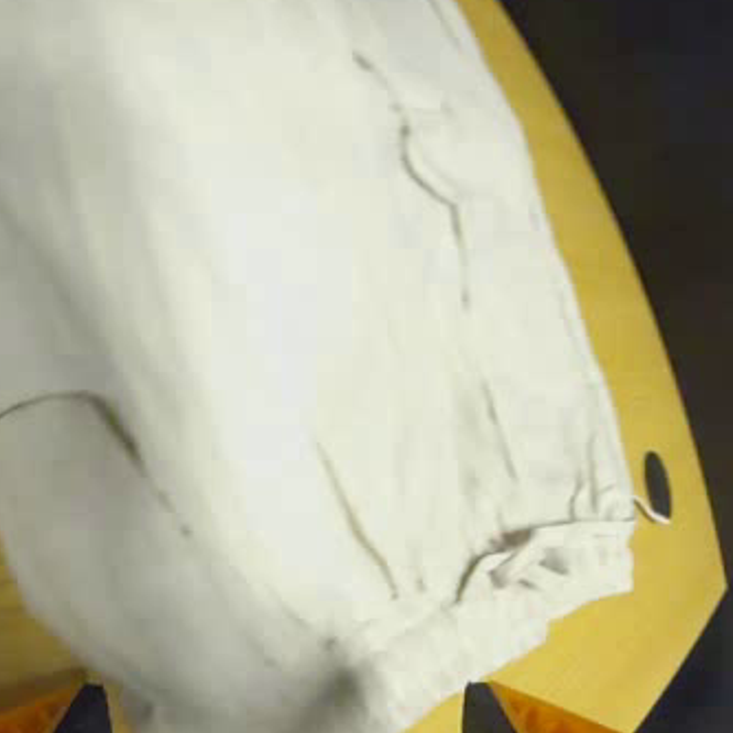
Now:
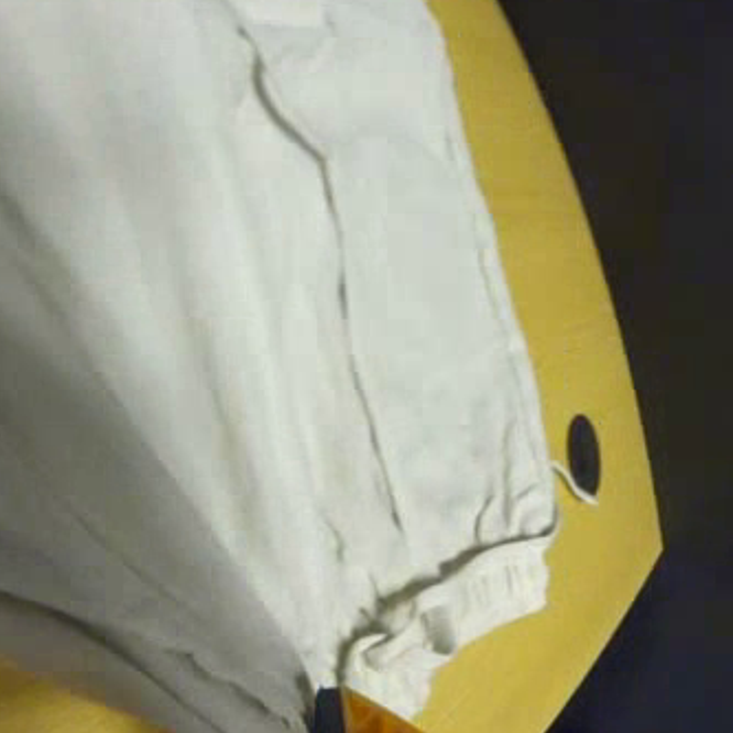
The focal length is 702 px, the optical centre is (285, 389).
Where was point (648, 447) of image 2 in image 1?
[707, 489]
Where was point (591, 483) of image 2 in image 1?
[663, 508]
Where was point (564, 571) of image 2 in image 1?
[645, 570]
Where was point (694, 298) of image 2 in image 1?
out of view
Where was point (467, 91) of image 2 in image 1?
[540, 175]
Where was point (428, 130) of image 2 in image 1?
[516, 201]
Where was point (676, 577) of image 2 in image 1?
out of view
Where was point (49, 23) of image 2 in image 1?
[265, 86]
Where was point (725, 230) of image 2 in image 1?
out of view
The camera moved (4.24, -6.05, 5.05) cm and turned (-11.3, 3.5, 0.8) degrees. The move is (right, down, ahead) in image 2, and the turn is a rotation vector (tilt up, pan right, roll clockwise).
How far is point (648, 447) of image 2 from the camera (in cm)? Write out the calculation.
In image 1: (707, 489)
Lens distortion: too large to triangulate
Depth ≈ 48.5 cm
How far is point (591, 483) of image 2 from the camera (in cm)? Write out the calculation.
In image 1: (663, 508)
Lens distortion: too large to triangulate
Depth ≈ 39.4 cm
